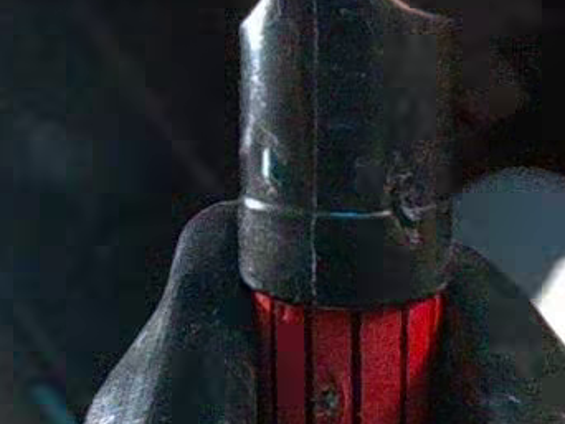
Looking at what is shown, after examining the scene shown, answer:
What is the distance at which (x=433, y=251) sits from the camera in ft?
0.216

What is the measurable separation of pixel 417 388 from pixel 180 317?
0.083ft

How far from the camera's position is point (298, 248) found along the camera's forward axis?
0.211ft

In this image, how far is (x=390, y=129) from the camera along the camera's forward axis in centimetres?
6.3

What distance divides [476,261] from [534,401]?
0.068 ft

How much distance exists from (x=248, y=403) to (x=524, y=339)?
28 mm

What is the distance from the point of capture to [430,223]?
0.215ft

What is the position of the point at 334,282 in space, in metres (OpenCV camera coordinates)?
(0.005, 0.007, 0.064)

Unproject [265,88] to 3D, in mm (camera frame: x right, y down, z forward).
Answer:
(-2, -12, 65)

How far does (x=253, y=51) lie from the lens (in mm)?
66

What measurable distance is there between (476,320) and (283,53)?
0.033 m

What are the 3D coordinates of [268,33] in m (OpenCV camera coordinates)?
(-0.001, -0.017, 0.065)

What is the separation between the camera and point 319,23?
6.2cm

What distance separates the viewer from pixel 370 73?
62mm

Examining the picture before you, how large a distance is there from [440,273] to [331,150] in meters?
0.017

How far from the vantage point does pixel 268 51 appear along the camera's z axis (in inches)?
2.55

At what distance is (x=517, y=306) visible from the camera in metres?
0.071
